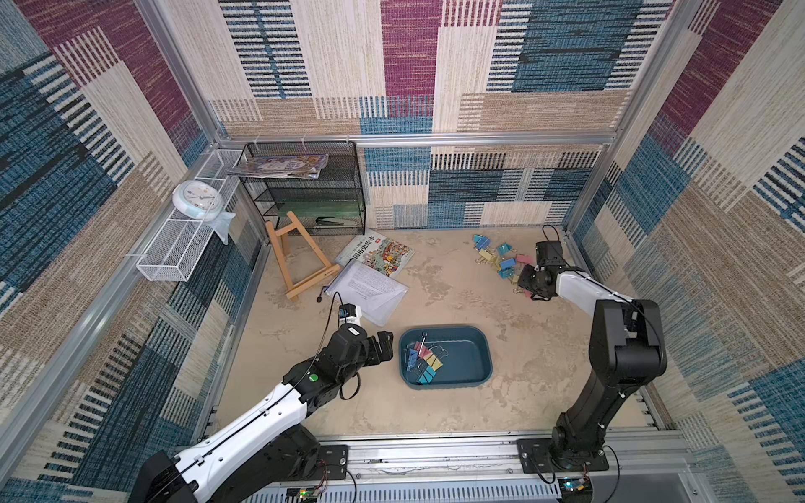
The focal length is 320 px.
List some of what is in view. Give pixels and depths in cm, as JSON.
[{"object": "teal plastic storage box", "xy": [471, 367], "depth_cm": 89.3}, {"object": "colourful picture book", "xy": [388, 255], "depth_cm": 113.9}, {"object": "magazine on shelf top", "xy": [302, 166], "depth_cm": 88.7}, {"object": "teal binder clip pile", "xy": [505, 247], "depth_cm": 111.2}, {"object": "black wire shelf rack", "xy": [335, 198], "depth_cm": 113.9}, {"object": "wooden easel stand", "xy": [330, 270], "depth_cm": 105.0}]
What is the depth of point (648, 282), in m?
0.877
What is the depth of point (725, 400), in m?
0.669
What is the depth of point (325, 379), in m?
0.579
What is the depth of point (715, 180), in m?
0.673
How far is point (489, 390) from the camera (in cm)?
85.7
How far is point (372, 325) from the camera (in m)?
0.974
